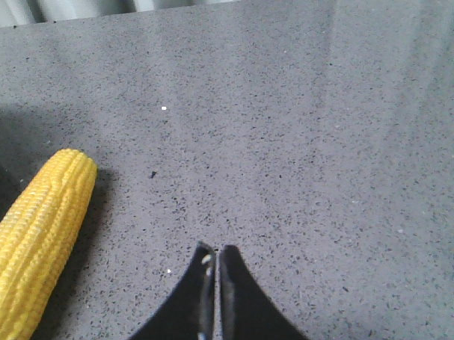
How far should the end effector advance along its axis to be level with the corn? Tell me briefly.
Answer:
9.4 centimetres forward.
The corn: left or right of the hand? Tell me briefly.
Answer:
Confirmed: left.
